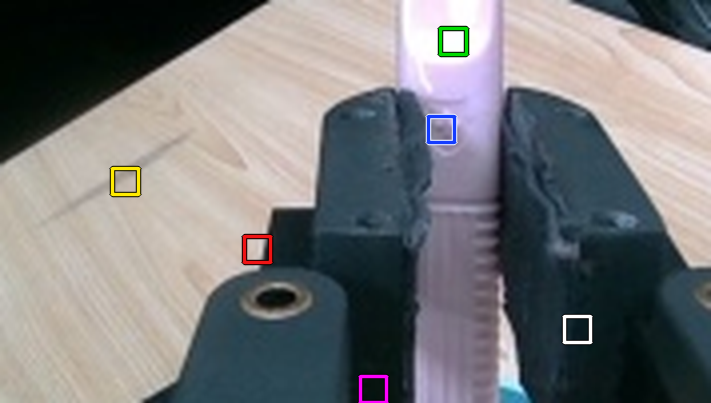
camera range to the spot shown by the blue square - 9.6 centimetres
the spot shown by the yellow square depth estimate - 45.6 centimetres
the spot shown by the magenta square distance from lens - 8.0 centimetres
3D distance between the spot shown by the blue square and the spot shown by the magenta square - 3.0 centimetres
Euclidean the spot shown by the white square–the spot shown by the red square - 32.3 centimetres
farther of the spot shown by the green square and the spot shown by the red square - The spot shown by the red square
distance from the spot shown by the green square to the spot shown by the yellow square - 38.5 centimetres
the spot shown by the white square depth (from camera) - 7.8 centimetres
